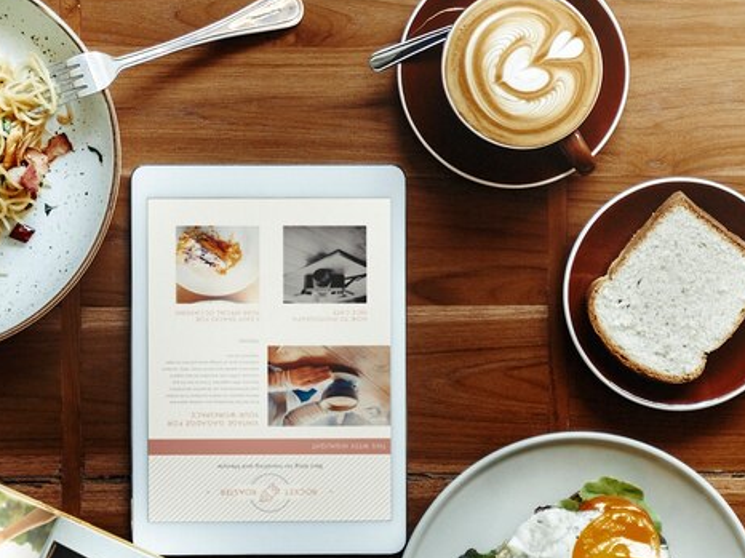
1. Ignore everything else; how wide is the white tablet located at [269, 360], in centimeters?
16.7 cm
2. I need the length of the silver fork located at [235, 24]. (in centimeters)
15.6 cm
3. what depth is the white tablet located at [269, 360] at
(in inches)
40.7 in
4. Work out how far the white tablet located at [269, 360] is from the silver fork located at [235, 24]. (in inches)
8.1 in
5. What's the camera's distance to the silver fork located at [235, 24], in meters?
1.018 m
